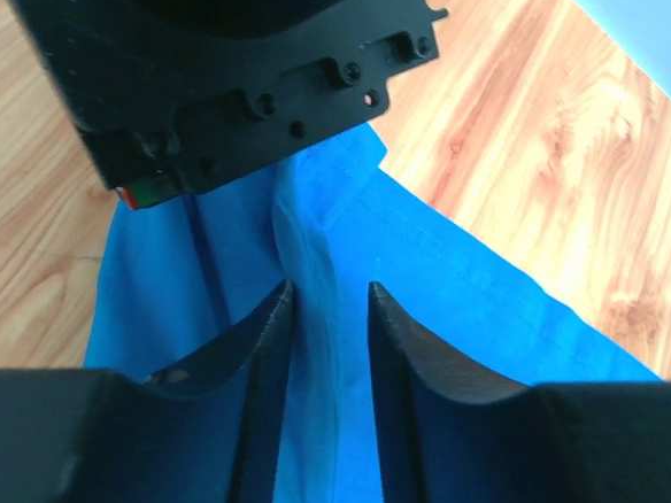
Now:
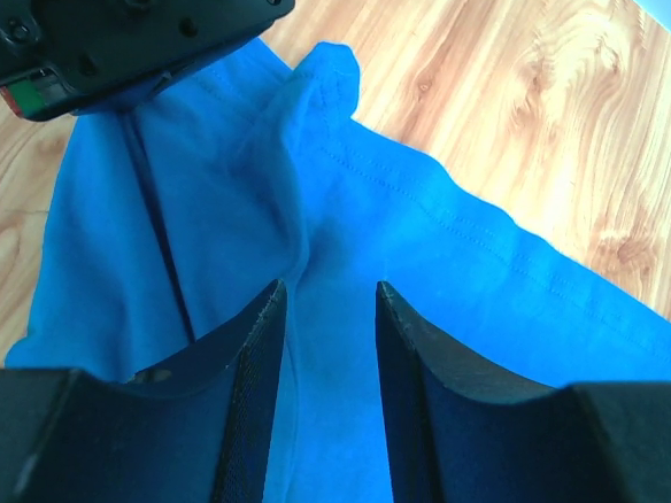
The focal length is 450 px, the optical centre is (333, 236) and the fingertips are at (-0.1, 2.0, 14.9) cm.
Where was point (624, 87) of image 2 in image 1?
[636, 155]
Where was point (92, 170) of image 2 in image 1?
[148, 222]
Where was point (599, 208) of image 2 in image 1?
[611, 271]
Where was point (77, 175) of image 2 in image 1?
[130, 225]
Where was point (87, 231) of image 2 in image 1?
[141, 285]
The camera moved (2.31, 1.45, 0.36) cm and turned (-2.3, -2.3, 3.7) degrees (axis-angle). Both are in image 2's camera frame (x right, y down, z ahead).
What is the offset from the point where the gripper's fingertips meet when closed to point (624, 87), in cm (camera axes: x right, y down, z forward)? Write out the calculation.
In image 1: (636, 155)
Lens distortion: small
Corrected for the turn = (636, 155) rotated by (2.3, 2.3, -3.7) degrees = (659, 113)
Disparity in x = 659 - 624 = 35 px
Pixels from centre = 659 - 333 = 326 px
Depth = (focal length * move right - pixels from centre * move ahead) / disparity = (450 * 2.31 - 326 * 0.36) / 35 = (1039.5 - 117.36) / 35 = 922.14 / 35 = 26.3 cm
Right of the camera ~ 17.3 cm
Down from the camera ~ -8.9 cm
Offset = (right, down, depth) - fingertips = (17.3, -8.9, 26.3) - (-0.1, 2.0, 14.9) = (17.4, -10.9, 11.4) cm
Would closing now pinch that exact spot? no
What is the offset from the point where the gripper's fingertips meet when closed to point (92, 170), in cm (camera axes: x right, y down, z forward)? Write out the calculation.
In image 1: (148, 222)
Lens distortion: small
Corrected for the turn = (148, 222) rotated by (2.3, 2.3, -3.7) degrees = (167, 215)
Disparity in x = 167 - 92 = 75 px
Pixels from centre = 167 - 333 = -166 px
Depth = (focal length * move right - pixels from centre * move ahead) / disparity = (450 * 2.31 - (-166) * 0.36) / 75 = (1039.5 - (-59.76)) / 75 = 1099.26 / 75 = 14.7 cm
Right of the camera = (x - centre x) * depth / focal length = (92 - 333) * 14.7 / 450 = -7.9 cm
Down from the camera = (y - centre y) * depth / focal length = (170 - 236) * 14.7 / 450 = -2.2 cm
Offset = (right, down, depth) - fingertips = (-7.9, -2.2, 14.7) - (-0.1, 2.0, 14.9) = (-7.8, -4.2, -0.2) cm
Would closing now pinch that exact spot? no
